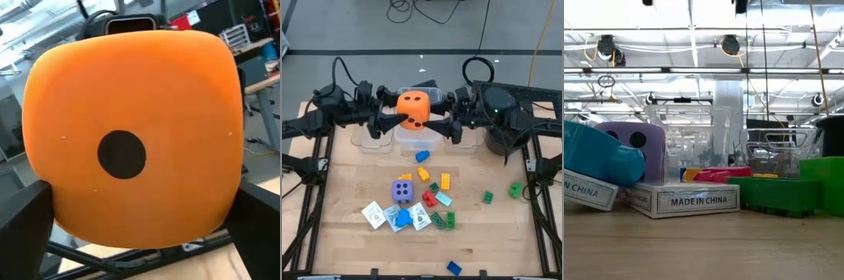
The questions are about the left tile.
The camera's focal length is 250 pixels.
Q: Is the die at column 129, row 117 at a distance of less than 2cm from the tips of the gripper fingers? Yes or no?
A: No.
